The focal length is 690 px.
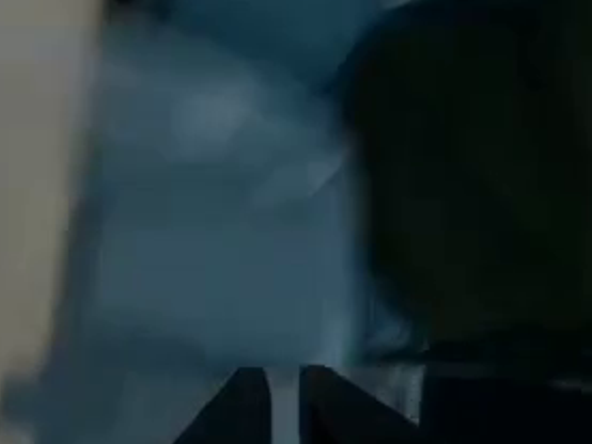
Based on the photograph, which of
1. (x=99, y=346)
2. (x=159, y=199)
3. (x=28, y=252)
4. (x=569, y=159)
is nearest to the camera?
(x=28, y=252)

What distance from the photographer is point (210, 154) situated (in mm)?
365

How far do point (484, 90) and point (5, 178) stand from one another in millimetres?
460

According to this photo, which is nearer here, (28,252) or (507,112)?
(28,252)

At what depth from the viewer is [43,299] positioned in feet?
0.93

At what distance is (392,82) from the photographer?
2.260 feet

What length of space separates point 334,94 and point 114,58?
435mm

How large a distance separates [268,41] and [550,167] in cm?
29.1

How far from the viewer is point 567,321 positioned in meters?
0.62

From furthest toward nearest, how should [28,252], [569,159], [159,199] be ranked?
[569,159], [159,199], [28,252]

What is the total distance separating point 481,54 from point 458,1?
0.09 meters

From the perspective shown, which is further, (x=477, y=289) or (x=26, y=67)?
(x=477, y=289)

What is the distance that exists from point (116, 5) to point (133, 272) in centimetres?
12.3

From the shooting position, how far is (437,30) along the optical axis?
691 mm

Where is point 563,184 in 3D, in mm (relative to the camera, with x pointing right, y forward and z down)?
(208, 578, -28)

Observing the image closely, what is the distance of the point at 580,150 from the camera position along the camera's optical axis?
1.866 ft

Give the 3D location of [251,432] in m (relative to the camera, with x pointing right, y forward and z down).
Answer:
(-0.005, 0.078, 0.024)

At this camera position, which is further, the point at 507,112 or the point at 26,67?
the point at 507,112

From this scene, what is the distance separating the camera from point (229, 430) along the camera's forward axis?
0.08 m

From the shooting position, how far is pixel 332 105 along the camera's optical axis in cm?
72.3

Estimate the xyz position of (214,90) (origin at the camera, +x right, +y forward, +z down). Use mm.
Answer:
(-44, 368, -69)

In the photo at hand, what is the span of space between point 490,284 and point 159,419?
0.40m

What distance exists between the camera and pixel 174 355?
0.34 metres
